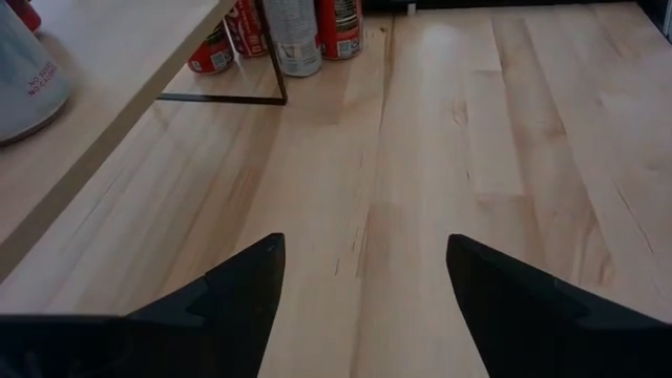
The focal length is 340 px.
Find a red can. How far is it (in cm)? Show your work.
Location: (347, 32)
Edges: (319, 29), (362, 29)
Size in the image = 362 − 319 = 43 px
Real size ≈ 5.6 cm
Distance from the camera = focal length × real size ÷ size in the image = 340 × 5.6 ÷ 43 = 44.3 cm
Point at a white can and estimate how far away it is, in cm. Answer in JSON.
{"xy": [34, 84], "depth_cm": 17.0}
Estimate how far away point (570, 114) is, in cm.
34.9
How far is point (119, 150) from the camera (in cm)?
39.0
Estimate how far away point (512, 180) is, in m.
0.306
